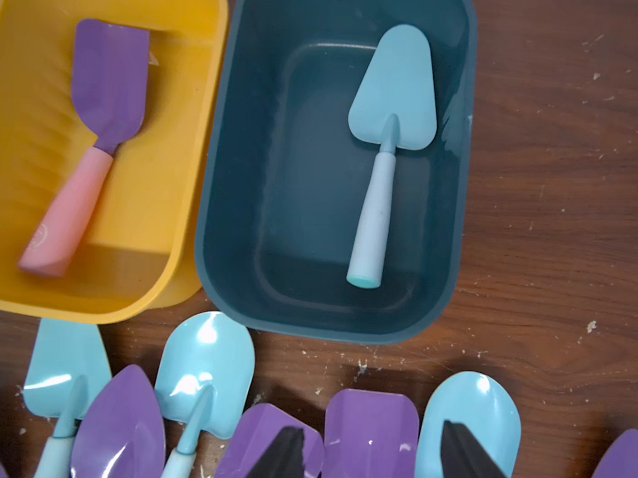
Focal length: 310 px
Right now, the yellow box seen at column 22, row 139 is 337 millimetres from the gripper tips.
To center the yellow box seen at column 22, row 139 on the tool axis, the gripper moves 269 millimetres to the left and 66 millimetres up.
